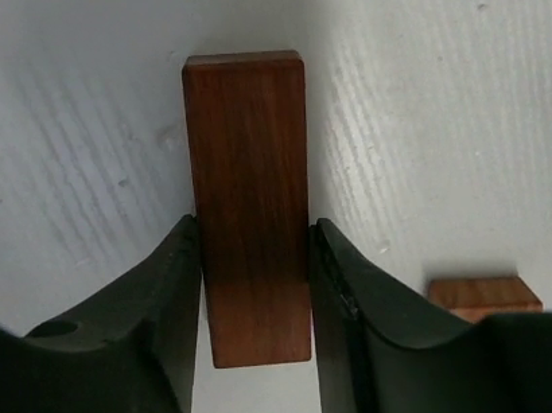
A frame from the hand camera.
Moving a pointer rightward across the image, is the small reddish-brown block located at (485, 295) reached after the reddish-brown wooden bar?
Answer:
yes
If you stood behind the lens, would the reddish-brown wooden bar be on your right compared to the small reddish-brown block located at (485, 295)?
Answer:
no
